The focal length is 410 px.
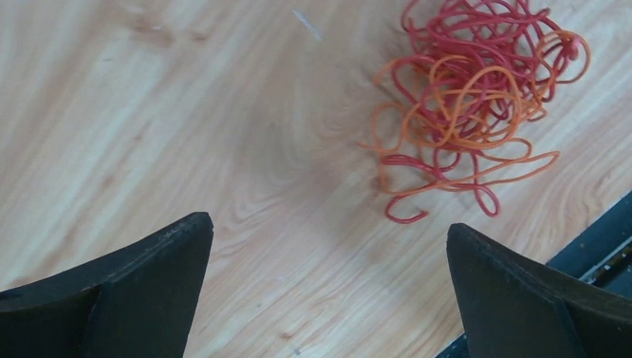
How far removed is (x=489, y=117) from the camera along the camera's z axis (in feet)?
0.751

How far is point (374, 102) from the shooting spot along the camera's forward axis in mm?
245

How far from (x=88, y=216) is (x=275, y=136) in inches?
5.68

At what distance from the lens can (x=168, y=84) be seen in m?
0.256

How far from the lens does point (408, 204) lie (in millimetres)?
259

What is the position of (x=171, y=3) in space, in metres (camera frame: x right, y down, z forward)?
(-0.085, -0.104, 0.243)

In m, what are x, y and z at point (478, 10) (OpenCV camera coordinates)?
(0.091, -0.094, 0.224)

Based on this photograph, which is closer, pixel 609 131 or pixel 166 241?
pixel 166 241

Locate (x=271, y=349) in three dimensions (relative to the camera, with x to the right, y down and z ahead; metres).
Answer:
(-0.032, 0.123, 0.298)

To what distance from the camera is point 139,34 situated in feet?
0.819

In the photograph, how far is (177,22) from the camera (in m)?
0.245

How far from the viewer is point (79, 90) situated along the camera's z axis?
0.263m

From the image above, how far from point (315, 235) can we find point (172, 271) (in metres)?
0.161

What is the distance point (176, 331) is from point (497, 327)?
0.089 meters

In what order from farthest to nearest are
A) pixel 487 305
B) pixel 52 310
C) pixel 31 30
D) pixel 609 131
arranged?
1. pixel 31 30
2. pixel 609 131
3. pixel 487 305
4. pixel 52 310

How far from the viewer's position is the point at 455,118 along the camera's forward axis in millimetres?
199

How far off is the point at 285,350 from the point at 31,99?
0.788ft

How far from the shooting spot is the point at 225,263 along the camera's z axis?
0.284 meters

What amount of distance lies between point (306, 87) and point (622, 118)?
0.613 ft

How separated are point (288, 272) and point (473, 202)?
130 millimetres

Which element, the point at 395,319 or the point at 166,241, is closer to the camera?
the point at 166,241

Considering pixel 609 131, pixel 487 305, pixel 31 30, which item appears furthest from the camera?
pixel 31 30
